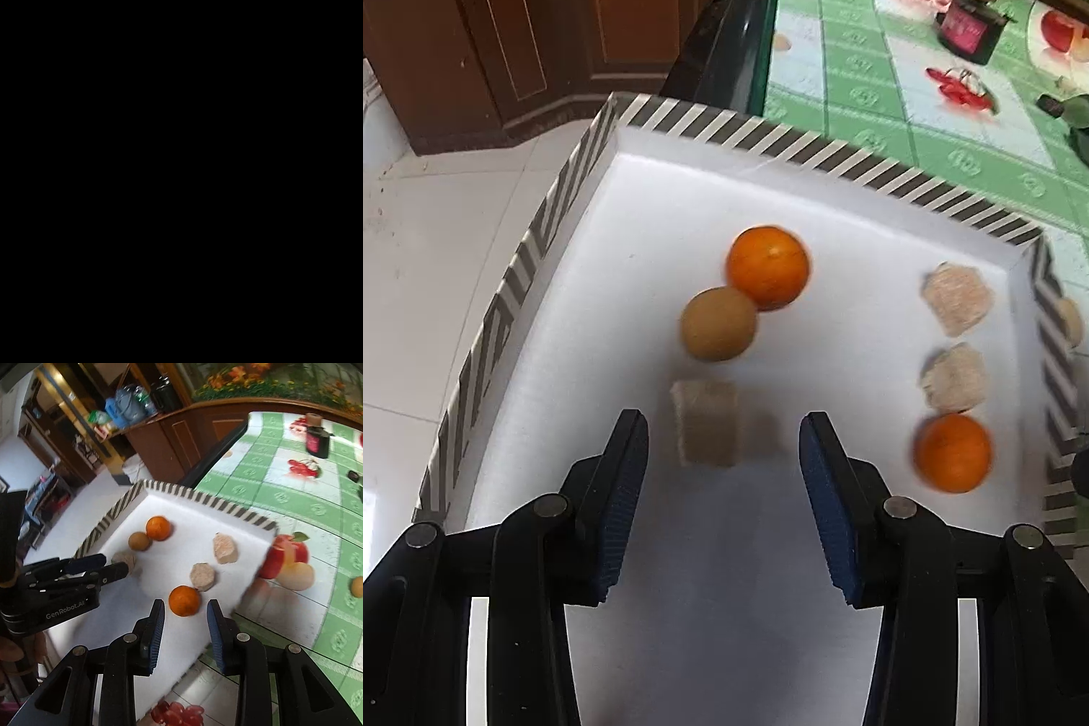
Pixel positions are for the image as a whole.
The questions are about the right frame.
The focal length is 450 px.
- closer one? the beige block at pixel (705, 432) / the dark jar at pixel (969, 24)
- The beige block
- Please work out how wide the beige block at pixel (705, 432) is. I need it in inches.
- Around 0.8 in
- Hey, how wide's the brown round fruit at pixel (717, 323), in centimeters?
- Around 2.8 cm
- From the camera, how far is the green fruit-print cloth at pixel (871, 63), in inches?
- Around 11.7 in
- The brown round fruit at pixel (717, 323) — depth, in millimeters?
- Around 152 mm
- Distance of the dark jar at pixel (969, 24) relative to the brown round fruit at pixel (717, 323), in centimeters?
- Around 38.1 cm
